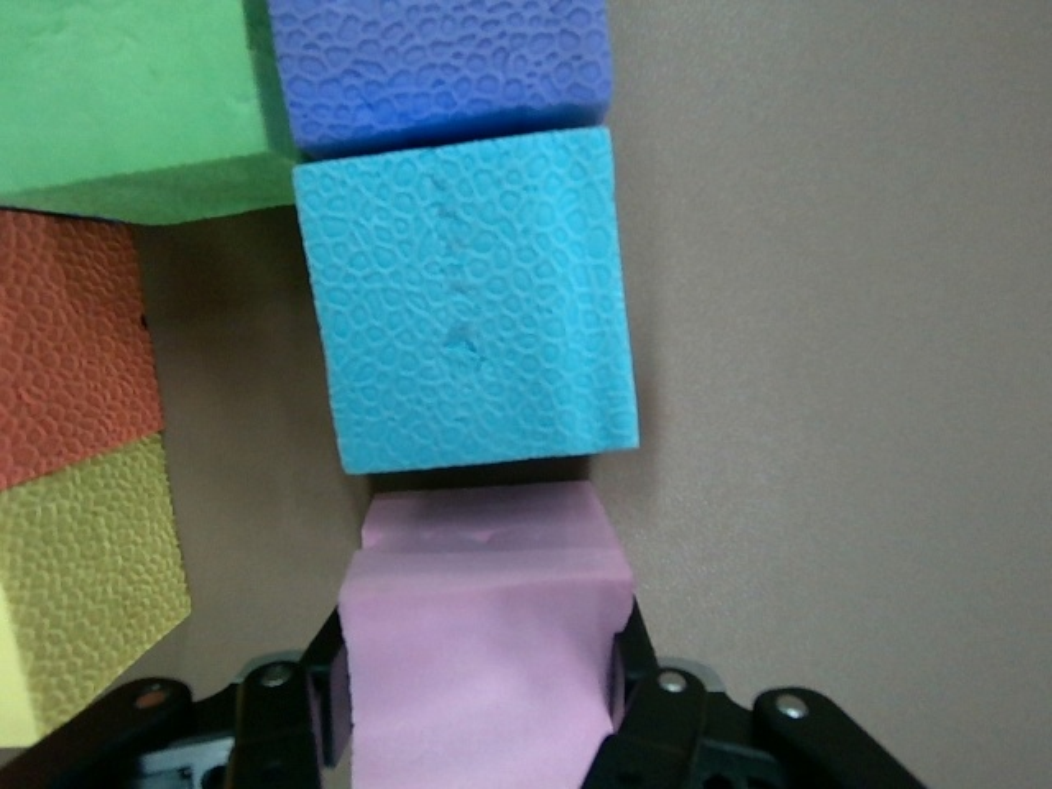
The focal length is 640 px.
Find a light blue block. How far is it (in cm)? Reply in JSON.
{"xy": [477, 304], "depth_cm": 11.9}
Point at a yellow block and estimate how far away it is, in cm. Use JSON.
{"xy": [83, 576], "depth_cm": 15.6}
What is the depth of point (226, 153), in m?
0.12
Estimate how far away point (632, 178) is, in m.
0.17
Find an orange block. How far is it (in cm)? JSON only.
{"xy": [66, 346], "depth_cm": 15.3}
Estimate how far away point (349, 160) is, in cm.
11.6
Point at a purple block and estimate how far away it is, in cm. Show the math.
Position in the image: (436, 66)
Opposite edges: (281, 79), (610, 79)
Apparent size = 610 − 281 = 329 px
Physical size ≈ 5.8 cm
Distance = focal length × physical size ÷ apparent size = 640 × 5.8 ÷ 329 = 11.3 cm
